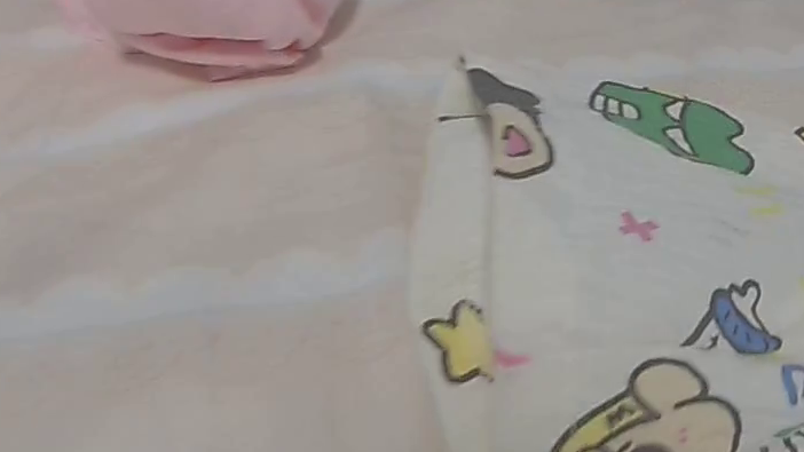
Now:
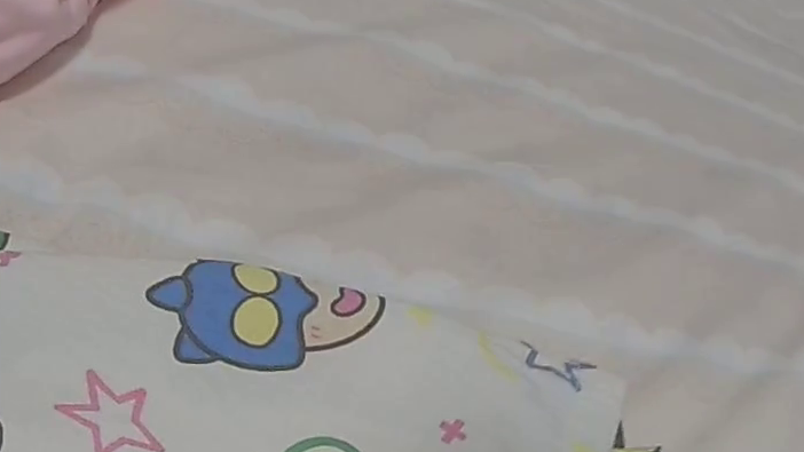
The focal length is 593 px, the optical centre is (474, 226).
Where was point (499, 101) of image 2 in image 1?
out of view
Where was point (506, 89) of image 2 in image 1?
out of view
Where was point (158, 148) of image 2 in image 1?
[533, 25]
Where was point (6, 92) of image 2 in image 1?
[335, 27]
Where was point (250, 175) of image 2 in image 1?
[622, 23]
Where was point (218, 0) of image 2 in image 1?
out of view
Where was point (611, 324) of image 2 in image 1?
out of view
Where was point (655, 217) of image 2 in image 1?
out of view
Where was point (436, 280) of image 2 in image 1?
out of view
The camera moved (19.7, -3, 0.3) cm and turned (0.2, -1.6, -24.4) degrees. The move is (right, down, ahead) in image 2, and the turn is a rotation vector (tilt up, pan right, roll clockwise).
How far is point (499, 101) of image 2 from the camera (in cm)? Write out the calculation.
Same point in image 1: out of view, so can't triangulate
Estimated depth ≈ 32.8 cm
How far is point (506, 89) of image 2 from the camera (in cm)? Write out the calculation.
Same point in image 1: out of view, so can't triangulate
Estimated depth ≈ 33.8 cm
